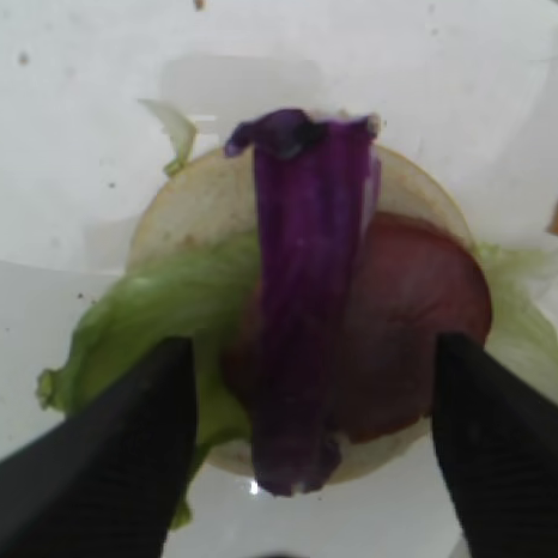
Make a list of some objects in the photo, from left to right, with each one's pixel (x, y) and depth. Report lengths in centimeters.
green lettuce leaf: [181, 131], 14.3 cm
green lettuce leaf: [201, 295], 12.5 cm
round bread slice: [212, 199], 13.5 cm
purple cabbage strip: [317, 183], 10.5 cm
red tomato slice: [414, 283], 12.4 cm

